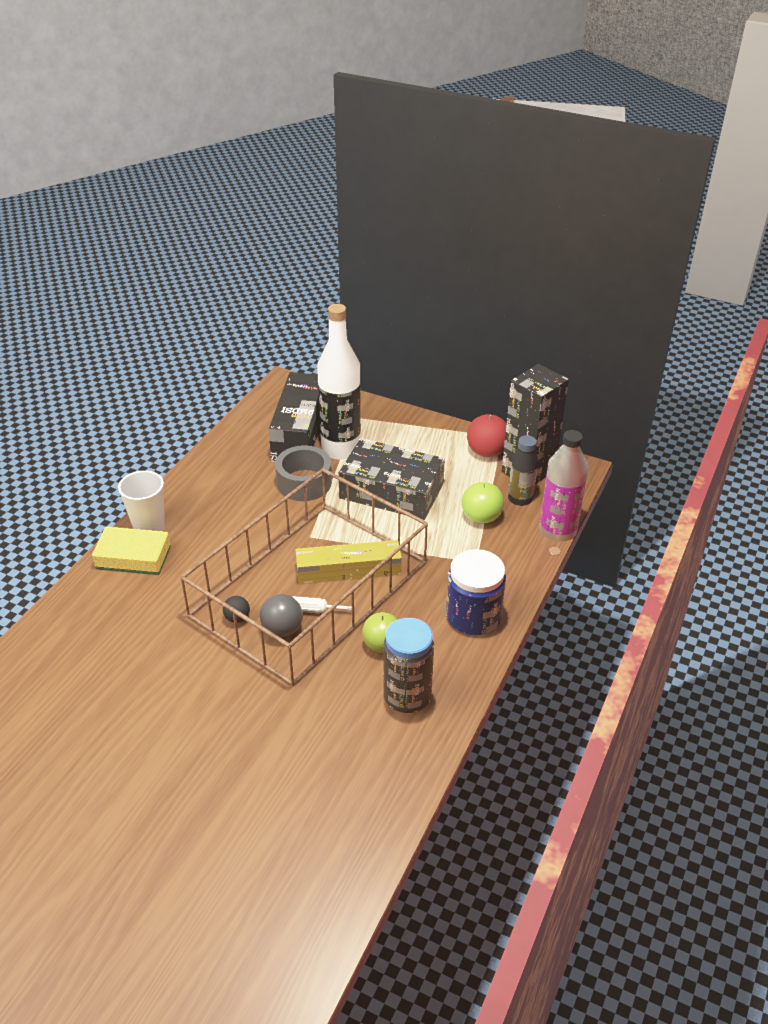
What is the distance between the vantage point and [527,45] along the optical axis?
5.347 meters

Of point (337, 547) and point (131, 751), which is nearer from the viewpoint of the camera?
point (131, 751)

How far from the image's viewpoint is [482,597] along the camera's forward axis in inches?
60.28

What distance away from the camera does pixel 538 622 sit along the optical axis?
8.044ft

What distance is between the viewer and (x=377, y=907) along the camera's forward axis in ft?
4.142

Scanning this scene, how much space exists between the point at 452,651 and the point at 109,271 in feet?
8.704

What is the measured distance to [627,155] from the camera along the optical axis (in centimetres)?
187.1

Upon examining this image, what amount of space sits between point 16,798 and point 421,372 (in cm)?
137.4

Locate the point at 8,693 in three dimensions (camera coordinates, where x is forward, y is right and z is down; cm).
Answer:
(150.7, -55.4, 26.8)

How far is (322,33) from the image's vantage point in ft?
15.126

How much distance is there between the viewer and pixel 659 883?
6.411 feet

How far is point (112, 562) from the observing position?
1.682 meters

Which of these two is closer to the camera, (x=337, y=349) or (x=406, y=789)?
(x=406, y=789)

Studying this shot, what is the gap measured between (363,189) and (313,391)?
1.670ft

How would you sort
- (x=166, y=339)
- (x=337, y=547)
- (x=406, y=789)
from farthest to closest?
1. (x=166, y=339)
2. (x=337, y=547)
3. (x=406, y=789)

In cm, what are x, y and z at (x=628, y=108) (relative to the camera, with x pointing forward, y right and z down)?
(493.4, 118.2, -195.0)

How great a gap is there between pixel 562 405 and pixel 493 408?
58.1 cm
